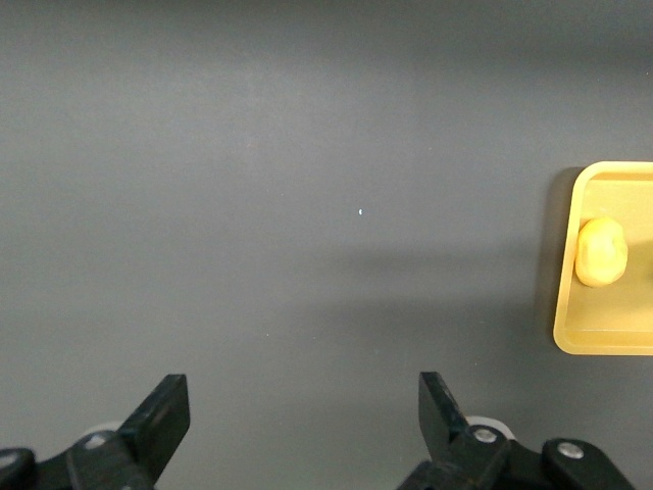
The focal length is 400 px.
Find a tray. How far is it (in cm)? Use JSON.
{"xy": [566, 307], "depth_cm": 54.2}
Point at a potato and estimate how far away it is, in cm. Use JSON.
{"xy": [599, 252], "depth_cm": 49.5}
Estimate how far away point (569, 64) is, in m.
0.49
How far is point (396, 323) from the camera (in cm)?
56.4
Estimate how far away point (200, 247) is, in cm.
54.1
